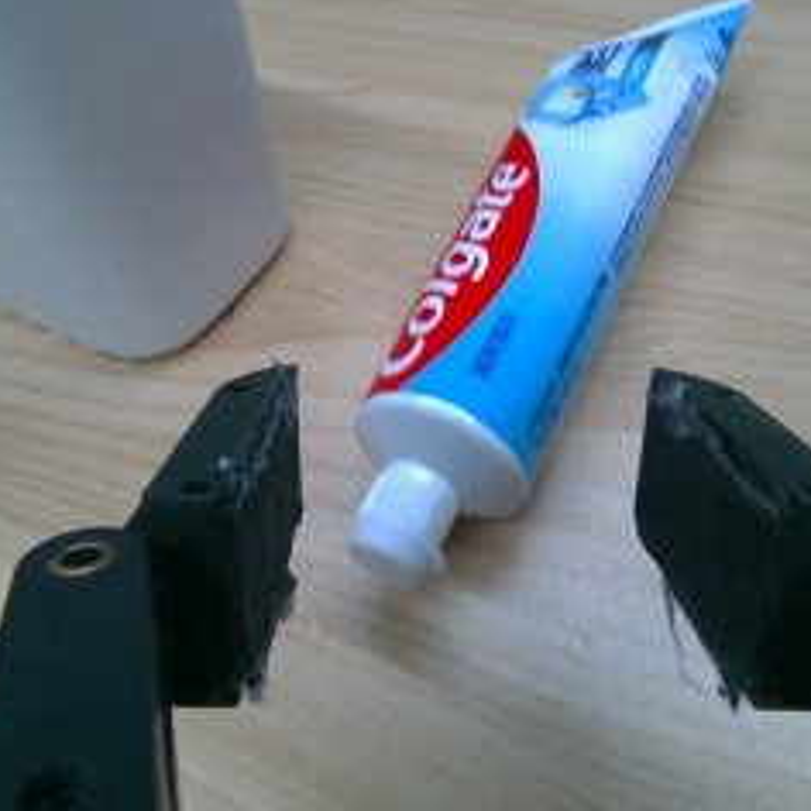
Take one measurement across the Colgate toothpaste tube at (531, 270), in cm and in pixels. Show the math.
Actual size ≈ 3.7 cm
Edge pixels: (460, 238), (613, 308)
Size in the image = sqrt((613 - 460)^2 + (308 - 238)^2) = 168 px
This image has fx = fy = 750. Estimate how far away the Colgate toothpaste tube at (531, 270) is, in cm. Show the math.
Depth = focal length * actual size / size in the image = 750 * 3.7 / 168 = 16.5 cm
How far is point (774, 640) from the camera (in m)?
0.07
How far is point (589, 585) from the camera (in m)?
0.15
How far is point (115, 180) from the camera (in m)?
0.15
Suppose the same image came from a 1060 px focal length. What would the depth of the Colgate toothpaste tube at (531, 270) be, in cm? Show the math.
Depth = focal length * actual size / size in the image = 1060 * 3.7 / 168 = 23.3 cm
